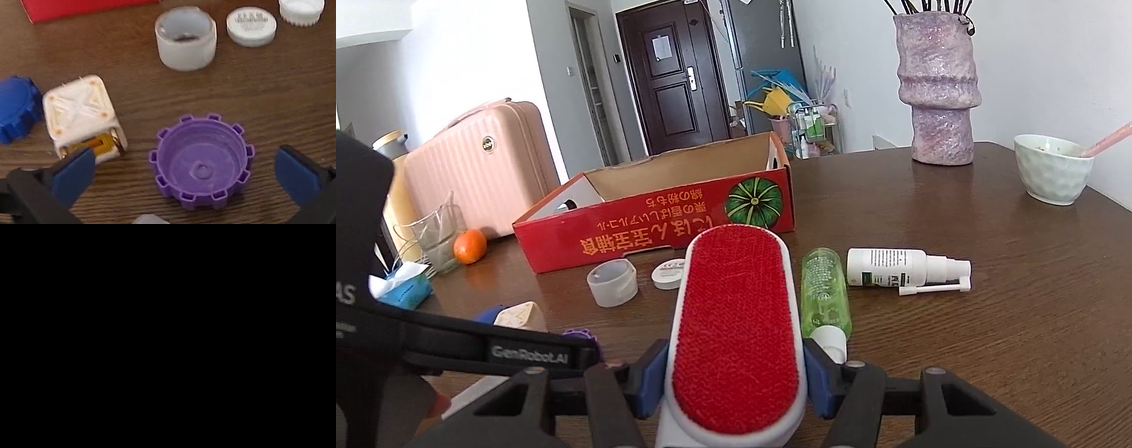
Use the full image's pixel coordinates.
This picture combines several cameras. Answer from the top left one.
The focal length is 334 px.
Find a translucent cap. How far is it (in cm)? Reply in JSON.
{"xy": [186, 44], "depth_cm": 22.9}
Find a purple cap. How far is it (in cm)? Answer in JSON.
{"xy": [202, 168], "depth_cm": 17.1}
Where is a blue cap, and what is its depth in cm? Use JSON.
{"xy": [8, 103], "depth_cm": 20.9}
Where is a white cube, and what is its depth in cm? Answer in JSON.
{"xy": [82, 117], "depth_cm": 17.9}
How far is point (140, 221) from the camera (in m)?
0.130
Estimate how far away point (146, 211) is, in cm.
16.9
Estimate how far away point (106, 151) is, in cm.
18.9
